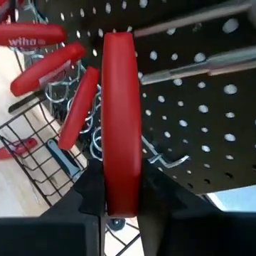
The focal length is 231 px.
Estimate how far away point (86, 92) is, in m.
0.192
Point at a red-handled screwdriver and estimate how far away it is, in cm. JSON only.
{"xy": [120, 107], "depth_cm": 8.8}
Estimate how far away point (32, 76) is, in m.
0.186
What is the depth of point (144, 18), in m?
0.156
